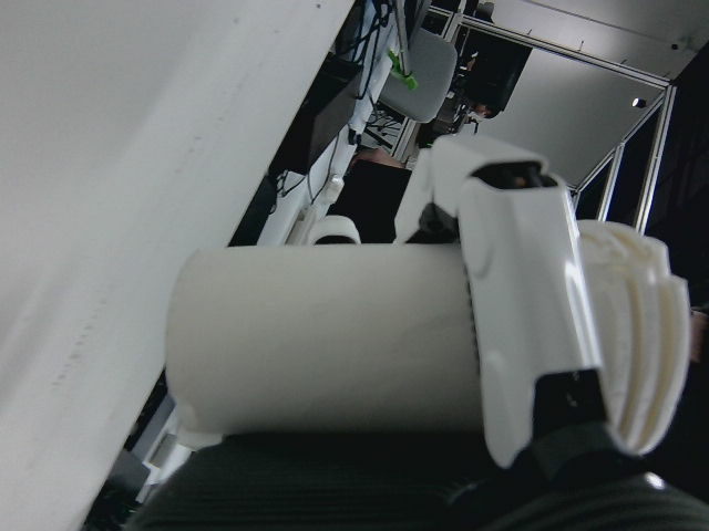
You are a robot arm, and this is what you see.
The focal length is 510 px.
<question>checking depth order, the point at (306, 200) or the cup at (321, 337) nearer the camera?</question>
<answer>Of the point at (306, 200) and the cup at (321, 337), the one in front from the camera's view is the cup at (321, 337).</answer>
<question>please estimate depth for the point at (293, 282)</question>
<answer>The z-distance from the camera to the point at (293, 282) is 124 mm.</answer>
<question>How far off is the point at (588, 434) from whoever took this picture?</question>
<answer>The distance from the camera to the point at (588, 434) is 84 mm.</answer>
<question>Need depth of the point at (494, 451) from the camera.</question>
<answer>In this image, the depth of the point at (494, 451) is roughly 99 mm.</answer>
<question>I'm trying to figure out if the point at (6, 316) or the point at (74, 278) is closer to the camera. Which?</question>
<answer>The point at (6, 316) and the point at (74, 278) differ in depth, and the closer of them is the point at (6, 316).</answer>
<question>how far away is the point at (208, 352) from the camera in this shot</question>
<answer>The depth of the point at (208, 352) is 118 mm.</answer>
